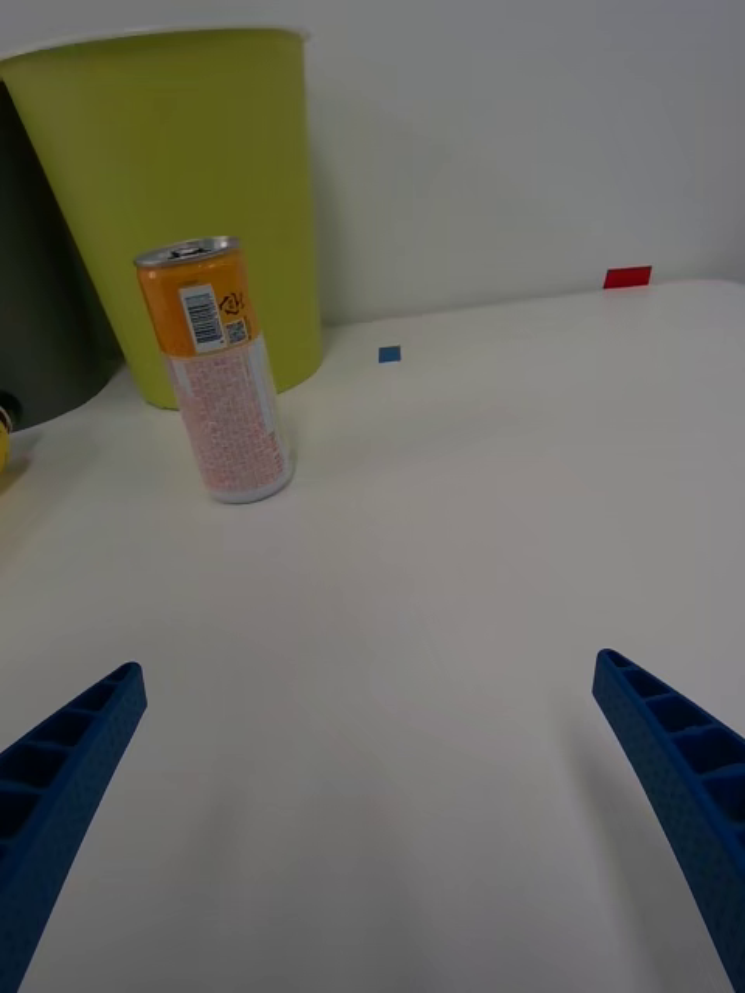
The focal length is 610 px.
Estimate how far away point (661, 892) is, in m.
0.155
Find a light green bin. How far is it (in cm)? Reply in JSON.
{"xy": [187, 169], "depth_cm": 36.8}
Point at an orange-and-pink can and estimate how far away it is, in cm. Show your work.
Pixel: (214, 370)
Endpoints: (172, 384), (268, 357)
Size in pixels = √((268 - 172)² + (384 - 357)²) = 100 px
Physical size ≈ 5.0 cm
Depth = focal length × physical size / size in pixels = 610 × 5.0 / 100 = 30.5 cm
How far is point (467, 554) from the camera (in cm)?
28.0
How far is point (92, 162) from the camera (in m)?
0.364
